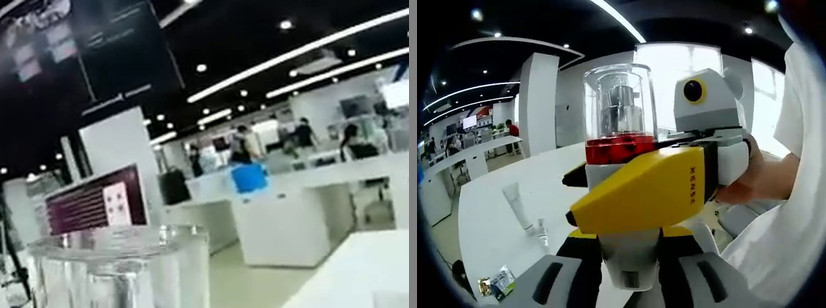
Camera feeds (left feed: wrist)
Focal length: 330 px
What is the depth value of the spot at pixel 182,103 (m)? approx. 5.241 meters
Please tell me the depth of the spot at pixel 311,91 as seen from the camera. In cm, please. approx. 550.2 centimeters
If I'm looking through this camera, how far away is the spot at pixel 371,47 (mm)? approx. 5173 millimeters
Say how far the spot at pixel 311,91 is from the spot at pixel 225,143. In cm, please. approx. 185.3 centimeters
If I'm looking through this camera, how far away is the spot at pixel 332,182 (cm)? approx. 255.6 centimeters
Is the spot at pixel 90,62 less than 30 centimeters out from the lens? no
